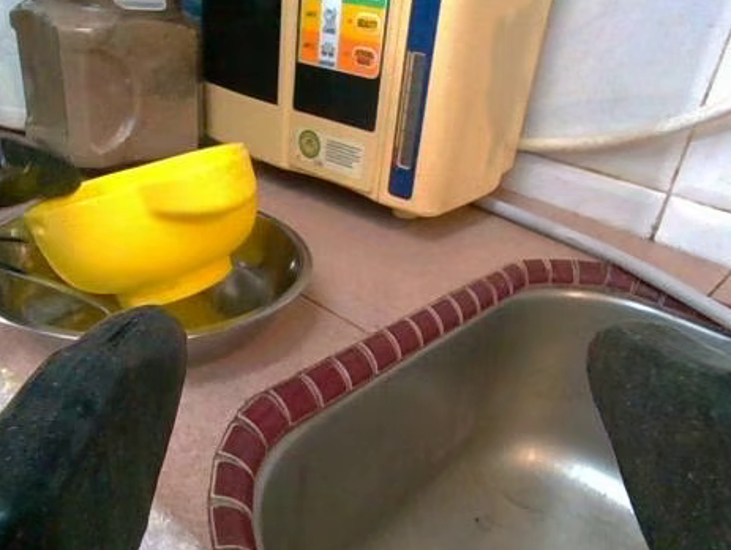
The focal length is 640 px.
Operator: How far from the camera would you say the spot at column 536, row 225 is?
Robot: 45.8 centimeters
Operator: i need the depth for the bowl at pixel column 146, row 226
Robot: 25.3 centimeters
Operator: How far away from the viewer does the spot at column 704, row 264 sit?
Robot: 44.9 centimeters
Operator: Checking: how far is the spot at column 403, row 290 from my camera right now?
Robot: 36.2 centimeters
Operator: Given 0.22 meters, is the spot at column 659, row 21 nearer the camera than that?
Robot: no
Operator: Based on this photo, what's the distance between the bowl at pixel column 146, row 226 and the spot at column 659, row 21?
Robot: 37.1 centimeters
